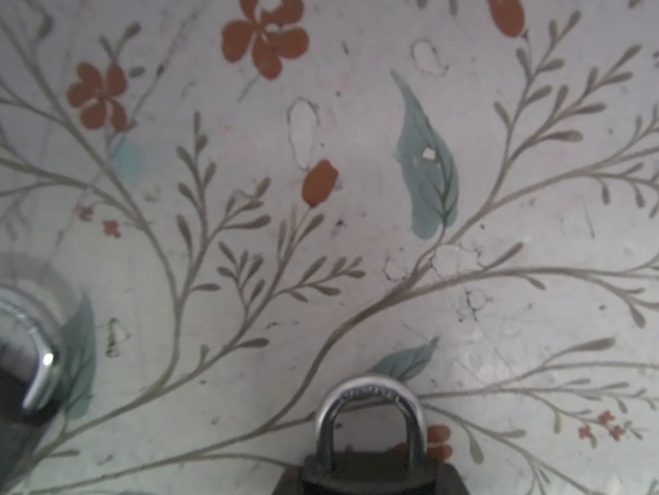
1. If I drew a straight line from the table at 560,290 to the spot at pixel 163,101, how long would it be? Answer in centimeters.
approx 9.5 cm
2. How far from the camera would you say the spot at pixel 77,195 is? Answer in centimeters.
About 8.7 cm.
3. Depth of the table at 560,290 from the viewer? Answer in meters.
It's 0.081 m away.
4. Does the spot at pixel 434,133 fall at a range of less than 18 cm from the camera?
yep
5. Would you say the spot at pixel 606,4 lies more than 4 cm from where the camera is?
yep
